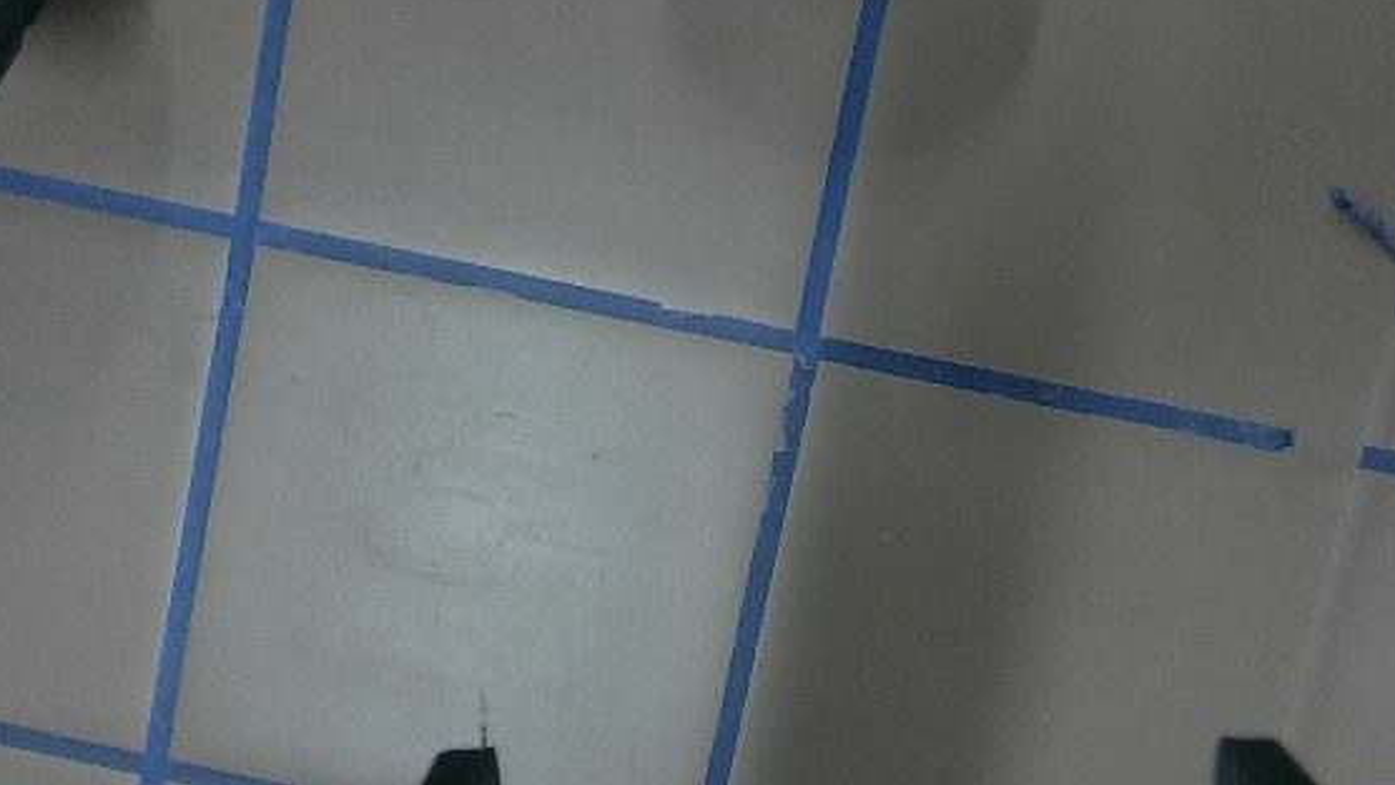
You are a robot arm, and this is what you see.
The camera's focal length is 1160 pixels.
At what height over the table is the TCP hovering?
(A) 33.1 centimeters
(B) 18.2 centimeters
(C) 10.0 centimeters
(A)

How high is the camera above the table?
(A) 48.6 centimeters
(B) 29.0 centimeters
(A)

